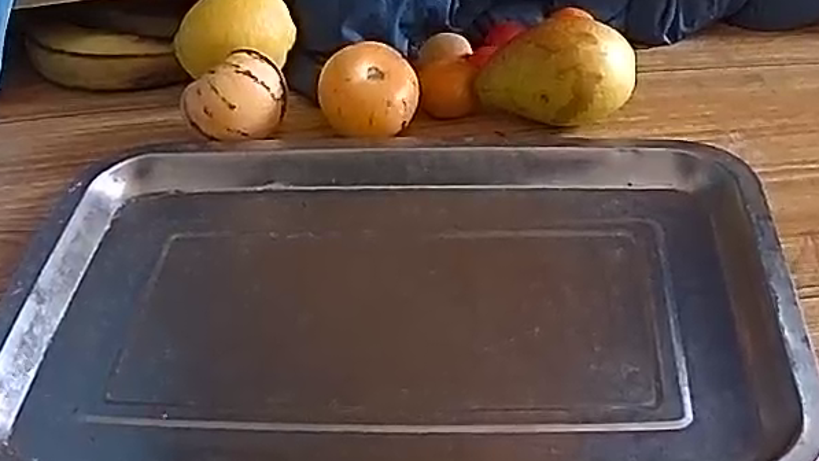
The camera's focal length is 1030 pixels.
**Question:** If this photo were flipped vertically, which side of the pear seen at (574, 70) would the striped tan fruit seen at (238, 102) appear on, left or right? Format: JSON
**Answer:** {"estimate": "left"}

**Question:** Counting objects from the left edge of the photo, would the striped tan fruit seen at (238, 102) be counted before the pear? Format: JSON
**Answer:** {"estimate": "yes"}

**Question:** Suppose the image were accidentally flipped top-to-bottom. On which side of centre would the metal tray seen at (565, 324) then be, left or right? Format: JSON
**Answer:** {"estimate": "right"}

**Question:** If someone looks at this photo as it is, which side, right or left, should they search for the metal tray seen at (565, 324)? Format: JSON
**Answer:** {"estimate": "right"}

